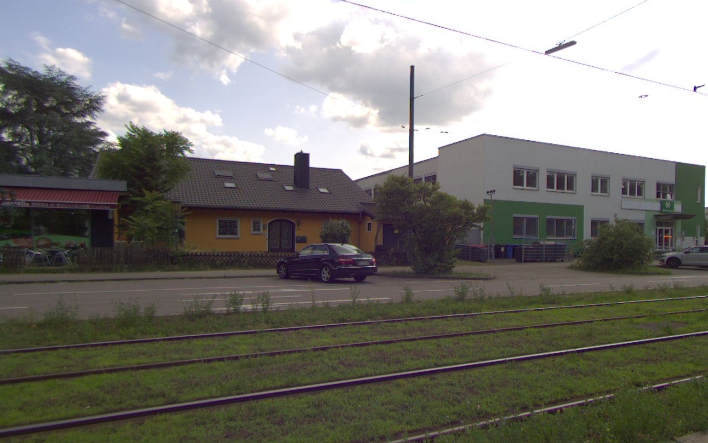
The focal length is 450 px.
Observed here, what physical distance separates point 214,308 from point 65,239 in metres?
19.6

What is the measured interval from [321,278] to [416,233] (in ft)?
19.2

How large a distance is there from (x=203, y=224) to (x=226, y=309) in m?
22.1

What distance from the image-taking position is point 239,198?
2982 cm

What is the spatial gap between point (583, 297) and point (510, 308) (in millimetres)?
3109

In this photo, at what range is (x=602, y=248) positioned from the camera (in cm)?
2456

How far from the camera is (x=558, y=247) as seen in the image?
31615 millimetres

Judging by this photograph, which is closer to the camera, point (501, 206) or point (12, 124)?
point (501, 206)

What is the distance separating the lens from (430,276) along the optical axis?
60.5ft

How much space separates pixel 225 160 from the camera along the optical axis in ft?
124

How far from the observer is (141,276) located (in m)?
18.2

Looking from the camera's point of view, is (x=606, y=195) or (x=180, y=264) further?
(x=606, y=195)

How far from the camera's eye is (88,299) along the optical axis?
35.6 ft

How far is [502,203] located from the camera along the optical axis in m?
35.1

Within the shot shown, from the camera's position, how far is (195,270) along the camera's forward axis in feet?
66.3

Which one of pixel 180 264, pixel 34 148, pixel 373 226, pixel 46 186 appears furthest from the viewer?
pixel 34 148

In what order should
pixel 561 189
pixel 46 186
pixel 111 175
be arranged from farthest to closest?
pixel 561 189 > pixel 111 175 > pixel 46 186

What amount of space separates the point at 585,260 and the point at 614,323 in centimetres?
2016

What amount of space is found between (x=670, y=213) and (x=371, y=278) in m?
39.2

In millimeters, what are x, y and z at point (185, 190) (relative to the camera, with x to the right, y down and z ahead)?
(-10661, -1879, 29733)

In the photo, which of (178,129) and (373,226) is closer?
(178,129)

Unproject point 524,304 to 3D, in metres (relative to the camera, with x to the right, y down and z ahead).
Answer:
(3.72, 1.75, 9.60)

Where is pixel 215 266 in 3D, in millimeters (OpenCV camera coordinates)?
(-6483, 2037, 21913)
